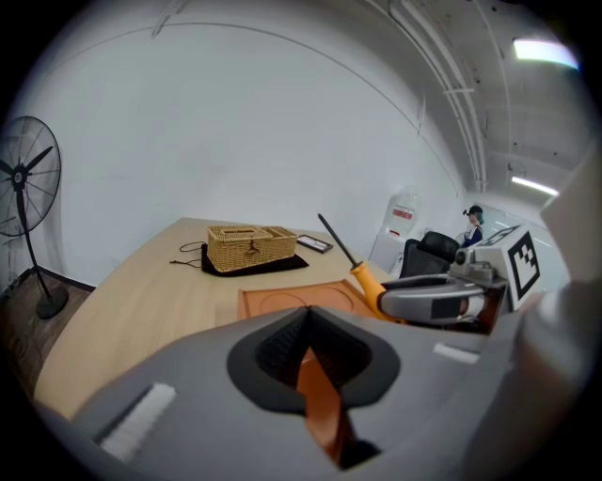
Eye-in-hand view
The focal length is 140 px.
The depth of the box near (281, 302) is 0.231 metres.
The screwdriver near (365, 277) appears at a camera distance of 0.141 metres.
The distance separating the box near (281, 302) and the screwdriver near (365, 277) is roughly 0.153 metres.
The estimated depth of the point at (413, 159) from the camera is 1.223 metres.
In this image, the depth of the point at (229, 282) is roughly 0.334 metres.
The vector from the point at (204, 325) to the point at (308, 364) has a length of 0.196 metres.
